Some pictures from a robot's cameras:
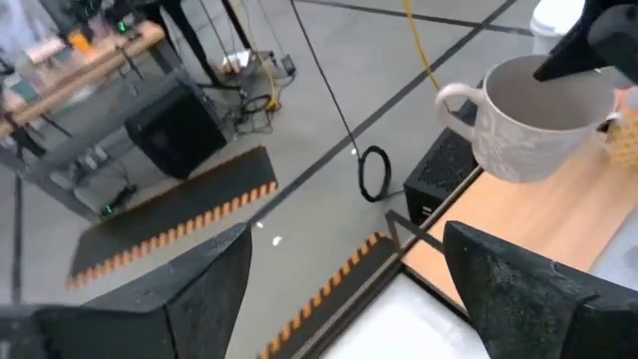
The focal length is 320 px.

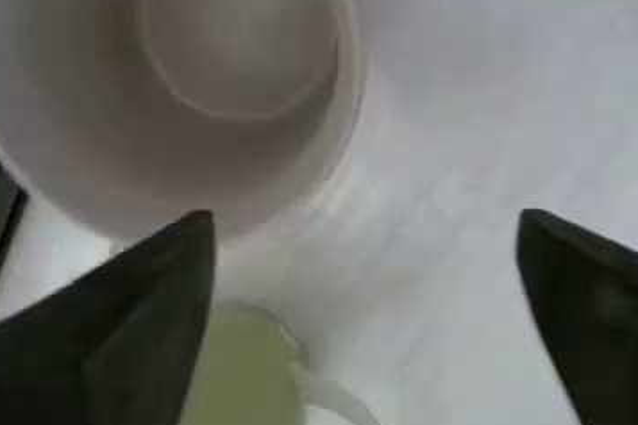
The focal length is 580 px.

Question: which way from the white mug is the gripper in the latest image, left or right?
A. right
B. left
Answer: A

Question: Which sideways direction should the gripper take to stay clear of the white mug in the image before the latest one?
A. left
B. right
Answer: A

